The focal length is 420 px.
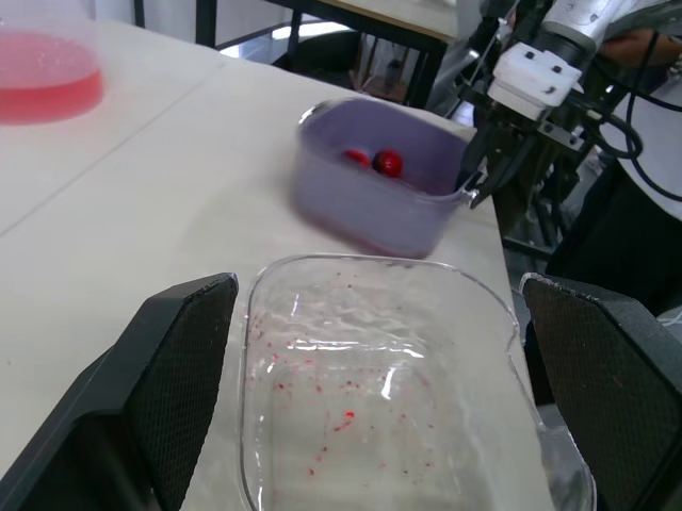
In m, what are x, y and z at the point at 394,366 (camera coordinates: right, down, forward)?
(0.034, 0.076, 0.285)

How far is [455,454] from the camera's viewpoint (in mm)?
251

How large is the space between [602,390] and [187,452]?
7.1 centimetres

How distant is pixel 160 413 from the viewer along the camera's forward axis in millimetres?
62

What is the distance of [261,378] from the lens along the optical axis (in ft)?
0.825

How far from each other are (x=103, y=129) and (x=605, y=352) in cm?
47.2

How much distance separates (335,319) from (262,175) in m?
0.189

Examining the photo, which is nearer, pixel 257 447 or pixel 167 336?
pixel 167 336

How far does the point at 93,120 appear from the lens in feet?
1.395

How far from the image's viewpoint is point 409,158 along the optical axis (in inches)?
17.46

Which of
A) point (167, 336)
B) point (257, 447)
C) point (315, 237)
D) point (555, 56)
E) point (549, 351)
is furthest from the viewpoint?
point (315, 237)

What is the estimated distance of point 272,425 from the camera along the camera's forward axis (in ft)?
0.766

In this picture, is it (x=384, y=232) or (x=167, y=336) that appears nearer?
(x=167, y=336)

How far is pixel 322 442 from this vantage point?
23.5cm

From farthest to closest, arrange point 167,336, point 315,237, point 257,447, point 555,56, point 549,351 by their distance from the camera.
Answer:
point 315,237 > point 555,56 > point 257,447 > point 549,351 > point 167,336

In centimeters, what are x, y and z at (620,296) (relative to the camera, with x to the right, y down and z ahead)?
(5.0, 0.8, 7.6)

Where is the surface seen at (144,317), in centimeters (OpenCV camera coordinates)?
(-3.4, 1.1, 7.1)

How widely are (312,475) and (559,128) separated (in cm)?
28.6

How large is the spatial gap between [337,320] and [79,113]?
35.3cm

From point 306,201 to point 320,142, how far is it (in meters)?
0.081

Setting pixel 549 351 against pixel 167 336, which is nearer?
pixel 167 336

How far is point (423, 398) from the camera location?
0.274 m

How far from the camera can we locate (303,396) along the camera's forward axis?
252mm
